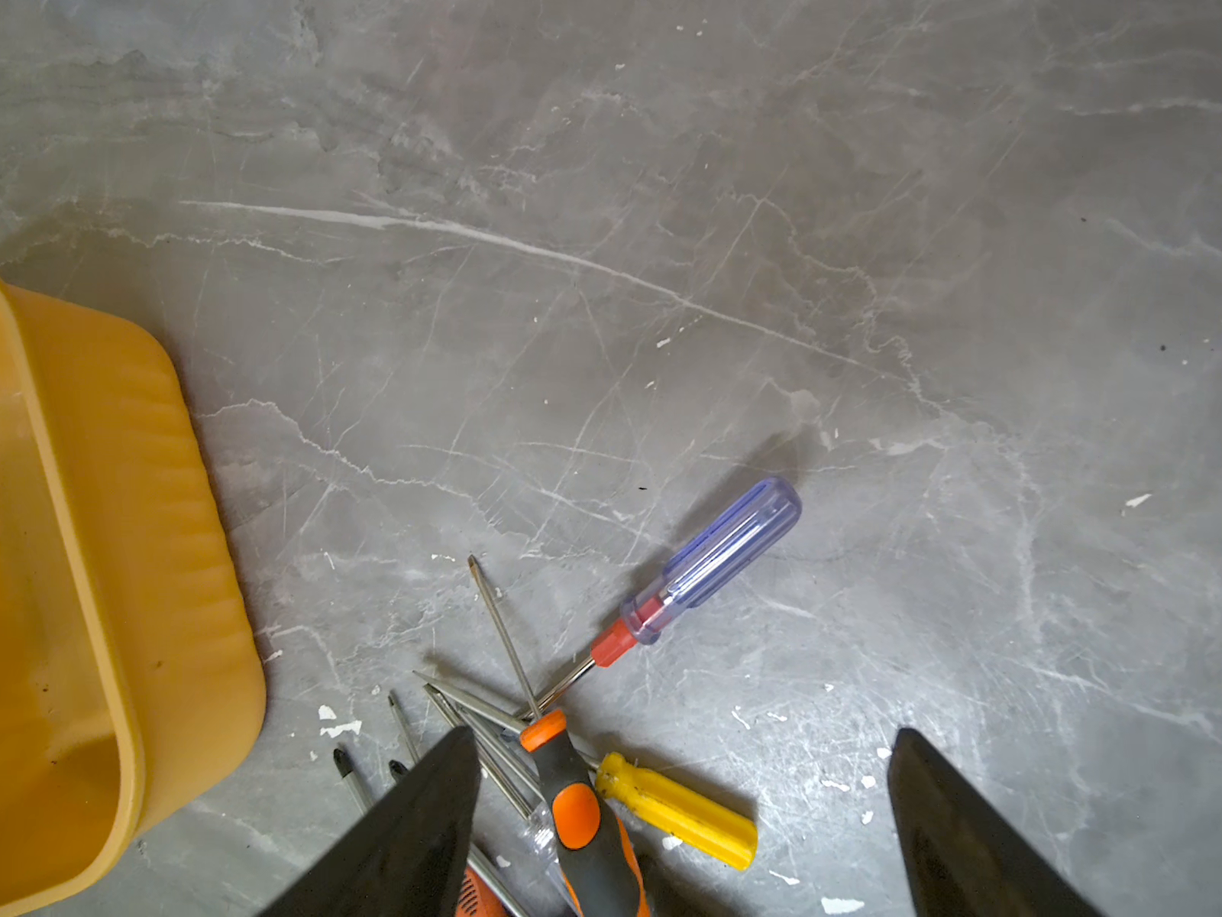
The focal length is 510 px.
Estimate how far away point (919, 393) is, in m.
0.203
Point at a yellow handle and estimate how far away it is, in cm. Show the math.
Location: (671, 807)
Opposite edges: (598, 770), (755, 850)
Span in the image = sqrt((755 - 598)^2 + (850 - 770)^2) = 176 px
Physical span: about 6.8 cm
Depth = focal length * physical span / span in the image = 510 * 6.8 / 176 = 19.7 cm
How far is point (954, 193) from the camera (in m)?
0.201
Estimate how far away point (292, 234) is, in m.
0.254
